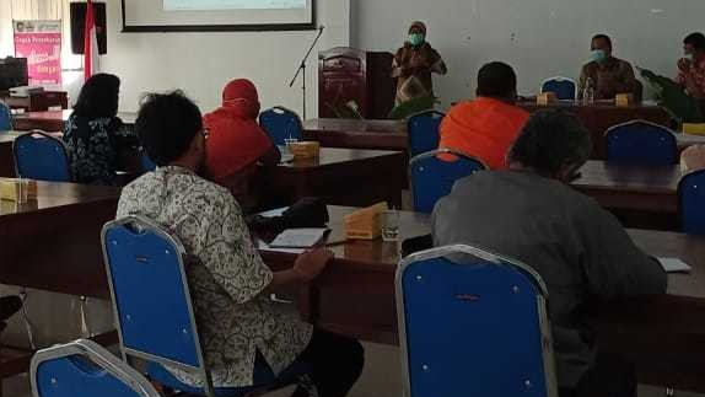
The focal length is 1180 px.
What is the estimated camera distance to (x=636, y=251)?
2805mm

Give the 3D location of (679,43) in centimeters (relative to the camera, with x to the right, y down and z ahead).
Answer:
(296, -142, 1104)

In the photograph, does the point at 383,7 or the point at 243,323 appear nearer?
the point at 243,323

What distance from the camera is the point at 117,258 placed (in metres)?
3.07

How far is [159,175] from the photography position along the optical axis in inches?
119

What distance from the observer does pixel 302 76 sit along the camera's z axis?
13.3 m

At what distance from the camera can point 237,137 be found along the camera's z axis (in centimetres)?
509

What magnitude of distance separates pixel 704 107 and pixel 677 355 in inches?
276

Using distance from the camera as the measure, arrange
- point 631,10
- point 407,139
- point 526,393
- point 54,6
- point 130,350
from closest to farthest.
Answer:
point 526,393
point 130,350
point 407,139
point 631,10
point 54,6

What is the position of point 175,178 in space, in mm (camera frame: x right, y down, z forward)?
(-456, -50, 2998)

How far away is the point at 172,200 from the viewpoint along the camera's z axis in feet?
9.73

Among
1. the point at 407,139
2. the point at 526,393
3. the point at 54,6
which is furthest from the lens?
the point at 54,6

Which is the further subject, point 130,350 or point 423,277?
point 130,350

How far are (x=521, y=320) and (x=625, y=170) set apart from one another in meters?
2.98

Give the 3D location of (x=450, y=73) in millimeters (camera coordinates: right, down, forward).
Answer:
(1001, -1300, 12327)

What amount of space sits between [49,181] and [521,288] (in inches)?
134

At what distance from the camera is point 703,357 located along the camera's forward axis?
350 centimetres

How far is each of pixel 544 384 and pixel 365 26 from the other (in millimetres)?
10564

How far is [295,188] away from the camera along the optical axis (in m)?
5.68

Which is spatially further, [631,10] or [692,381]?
[631,10]

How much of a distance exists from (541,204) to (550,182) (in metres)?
0.08

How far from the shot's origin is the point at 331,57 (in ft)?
41.1

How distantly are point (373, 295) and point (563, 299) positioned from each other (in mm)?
1064
